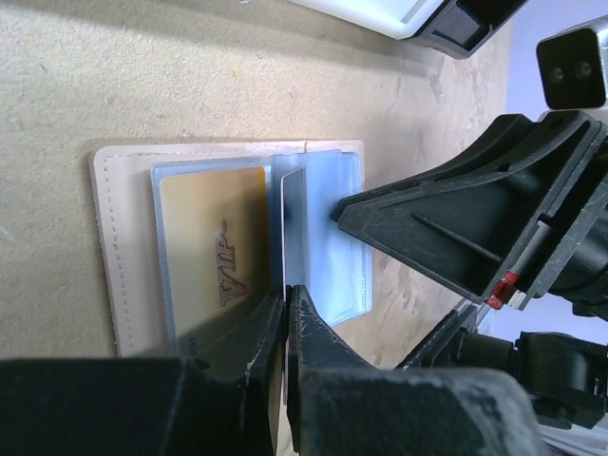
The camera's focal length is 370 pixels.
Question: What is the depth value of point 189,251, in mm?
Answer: approximately 131 mm

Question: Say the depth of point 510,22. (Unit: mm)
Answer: approximately 562 mm

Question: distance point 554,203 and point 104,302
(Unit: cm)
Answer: approximately 19.1 cm

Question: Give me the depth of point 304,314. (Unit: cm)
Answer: approximately 10.7 cm

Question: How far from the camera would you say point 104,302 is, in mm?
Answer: approximately 113 mm

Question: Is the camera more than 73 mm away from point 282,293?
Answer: yep

